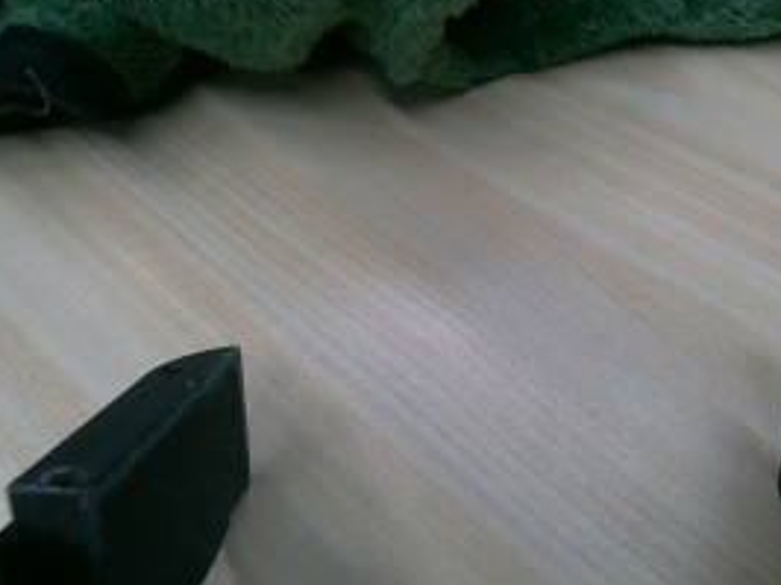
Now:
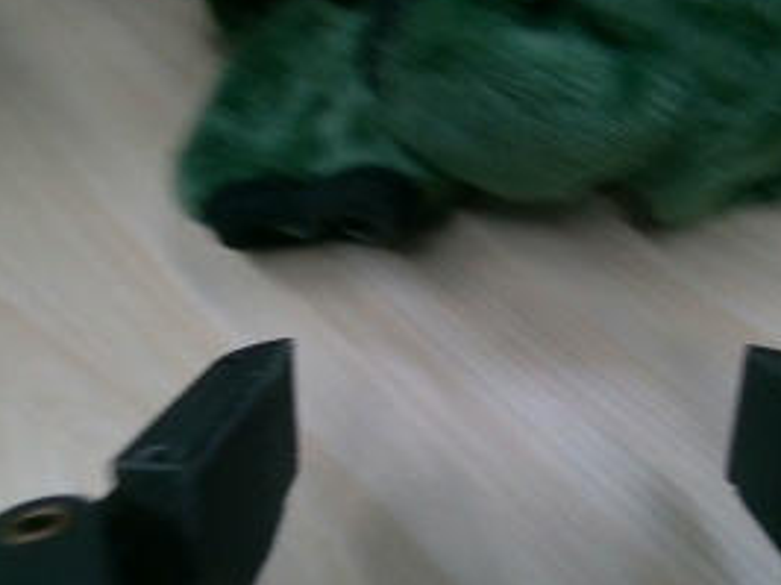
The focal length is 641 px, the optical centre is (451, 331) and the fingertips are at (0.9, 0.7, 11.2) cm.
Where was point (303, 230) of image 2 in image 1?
out of view
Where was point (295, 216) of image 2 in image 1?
out of view
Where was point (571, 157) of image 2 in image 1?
[268, 2]
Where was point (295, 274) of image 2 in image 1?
[8, 169]
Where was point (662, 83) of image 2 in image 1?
out of view
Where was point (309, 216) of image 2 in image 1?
out of view
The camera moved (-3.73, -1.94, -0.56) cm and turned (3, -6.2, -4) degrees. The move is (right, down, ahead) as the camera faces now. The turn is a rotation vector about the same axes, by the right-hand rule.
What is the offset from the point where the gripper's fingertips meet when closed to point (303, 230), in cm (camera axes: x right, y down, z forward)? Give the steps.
In image 1: out of view, so can't triangulate
Depth by eye ≈ 14.2 cm
Right of the camera = (x - centre x) * depth / focal length = (303 - 451) * 14.2 / 641 = -3.3 cm
Down from the camera = (y - centre y) * depth / focal length = (230 - 331) * 14.2 / 641 = -2.2 cm
From the fingertips = (right, down, depth) - fingertips = (-3.3, -2.2, 14.2) - (0.9, 0.7, 11.2) = (-4.2, -2.9, 3.0) cm
Would closing now pinch that exact spot? no
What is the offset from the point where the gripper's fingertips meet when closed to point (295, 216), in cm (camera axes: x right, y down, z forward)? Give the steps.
In image 1: out of view, so can't triangulate
Depth by eye ≈ 13.9 cm
Right of the camera = (x - centre x) * depth / focal length = (295 - 451) * 13.9 / 641 = -3.4 cm
Down from the camera = (y - centre y) * depth / focal length = (216 - 331) * 13.9 / 641 = -2.5 cm
From the fingertips = (right, down, depth) - fingertips = (-3.4, -2.5, 13.9) - (0.9, 0.7, 11.2) = (-4.3, -3.2, 2.7) cm
Would closing now pinch that exact spot? no
